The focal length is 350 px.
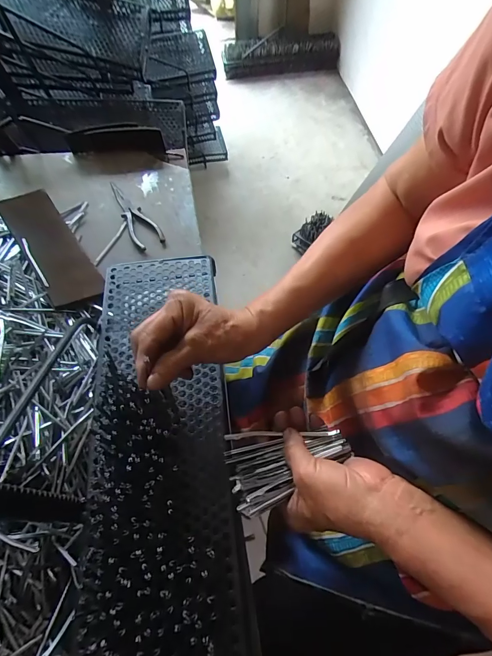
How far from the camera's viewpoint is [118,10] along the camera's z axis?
78.5cm

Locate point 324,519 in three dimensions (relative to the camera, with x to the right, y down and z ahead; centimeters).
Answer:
(6.3, 15.2, 27.6)

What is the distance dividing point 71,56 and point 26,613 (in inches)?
39.25

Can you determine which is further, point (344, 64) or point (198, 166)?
point (344, 64)

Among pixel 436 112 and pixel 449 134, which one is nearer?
pixel 449 134

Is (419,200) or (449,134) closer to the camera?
(449,134)

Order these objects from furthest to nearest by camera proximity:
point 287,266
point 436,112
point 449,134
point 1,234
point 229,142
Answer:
point 229,142
point 287,266
point 1,234
point 436,112
point 449,134

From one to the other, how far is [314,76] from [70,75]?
1.45 meters

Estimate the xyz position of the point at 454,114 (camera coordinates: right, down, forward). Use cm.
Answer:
(14.0, -14.3, 23.3)

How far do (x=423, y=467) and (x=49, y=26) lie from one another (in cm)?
102.7

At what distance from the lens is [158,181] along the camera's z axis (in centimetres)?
67.7

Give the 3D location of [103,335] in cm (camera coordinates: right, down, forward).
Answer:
(-17.8, 1.0, 43.4)

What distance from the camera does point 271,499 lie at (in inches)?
11.85

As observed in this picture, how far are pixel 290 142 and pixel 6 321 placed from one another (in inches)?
56.30

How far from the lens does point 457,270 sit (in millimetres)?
228

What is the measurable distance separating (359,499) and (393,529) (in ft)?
0.09

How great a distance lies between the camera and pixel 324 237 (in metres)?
0.36

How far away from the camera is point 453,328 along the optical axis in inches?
8.83

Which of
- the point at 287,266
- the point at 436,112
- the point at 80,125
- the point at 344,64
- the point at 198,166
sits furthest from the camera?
the point at 344,64

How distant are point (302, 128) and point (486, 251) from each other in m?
1.64

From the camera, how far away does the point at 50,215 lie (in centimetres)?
60.4

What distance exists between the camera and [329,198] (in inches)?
55.00

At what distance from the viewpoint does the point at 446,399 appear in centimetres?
26.2
